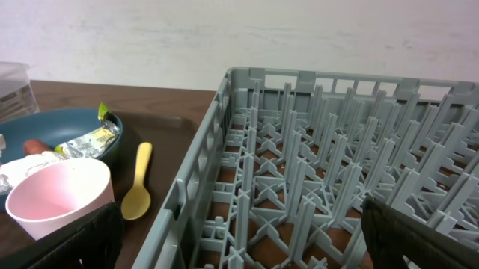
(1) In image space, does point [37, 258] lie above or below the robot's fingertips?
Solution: below
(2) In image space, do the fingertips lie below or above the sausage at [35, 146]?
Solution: below
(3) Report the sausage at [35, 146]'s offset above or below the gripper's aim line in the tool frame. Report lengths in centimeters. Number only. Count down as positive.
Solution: 9.0
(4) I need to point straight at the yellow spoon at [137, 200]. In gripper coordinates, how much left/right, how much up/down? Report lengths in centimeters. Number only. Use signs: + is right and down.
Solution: (-12.2, 12.6)
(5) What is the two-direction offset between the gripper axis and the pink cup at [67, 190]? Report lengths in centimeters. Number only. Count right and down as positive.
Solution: (-17.2, 8.2)
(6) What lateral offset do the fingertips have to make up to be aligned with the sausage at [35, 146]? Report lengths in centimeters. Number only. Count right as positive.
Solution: -29.0
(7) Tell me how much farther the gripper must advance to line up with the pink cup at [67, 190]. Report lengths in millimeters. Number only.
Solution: 124
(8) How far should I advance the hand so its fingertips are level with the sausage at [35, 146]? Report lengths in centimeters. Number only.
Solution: 23.1
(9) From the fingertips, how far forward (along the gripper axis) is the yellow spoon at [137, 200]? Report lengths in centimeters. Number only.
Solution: 16.1
